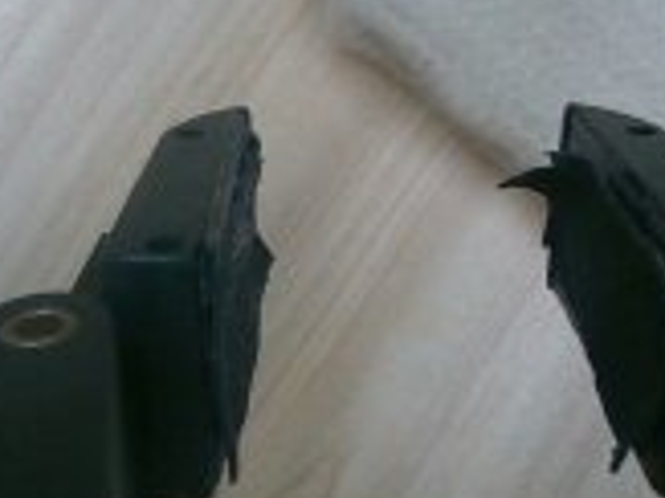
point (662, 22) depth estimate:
6.3 inches
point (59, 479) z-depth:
2.4 inches
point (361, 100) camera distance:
6.7 inches
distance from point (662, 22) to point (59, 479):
5.5 inches
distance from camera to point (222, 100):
6.6 inches
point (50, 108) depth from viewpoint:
6.5 inches
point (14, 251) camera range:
6.4 inches
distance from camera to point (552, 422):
6.7 inches
